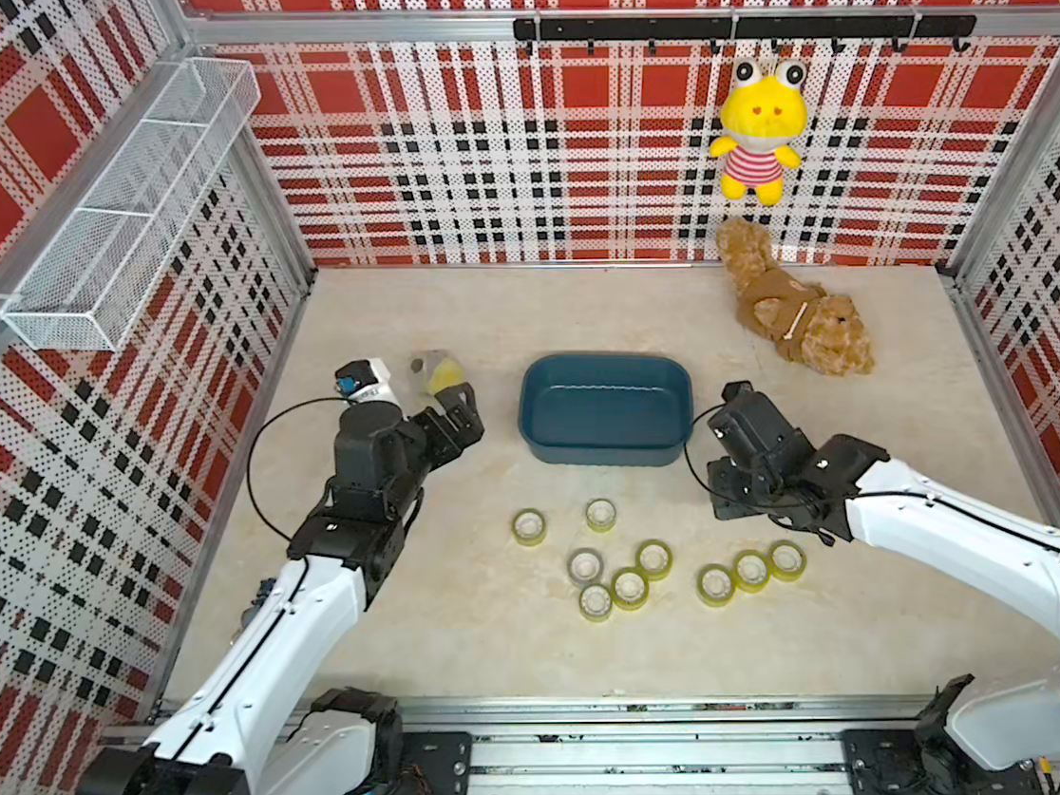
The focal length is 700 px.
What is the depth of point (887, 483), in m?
0.57
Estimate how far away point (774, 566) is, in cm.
88.3
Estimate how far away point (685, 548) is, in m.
0.91
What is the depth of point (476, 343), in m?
1.15
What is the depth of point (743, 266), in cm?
108.9
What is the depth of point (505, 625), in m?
0.86
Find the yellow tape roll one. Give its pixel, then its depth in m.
(528, 527), 0.924 m
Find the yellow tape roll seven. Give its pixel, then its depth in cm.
(716, 586), 87.7 cm
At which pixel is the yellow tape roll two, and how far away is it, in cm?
(600, 515), 93.9 cm
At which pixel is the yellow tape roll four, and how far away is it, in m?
(653, 558), 0.904 m
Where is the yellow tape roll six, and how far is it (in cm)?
(630, 587), 87.9 cm
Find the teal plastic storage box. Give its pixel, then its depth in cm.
(589, 410), 105.8 cm
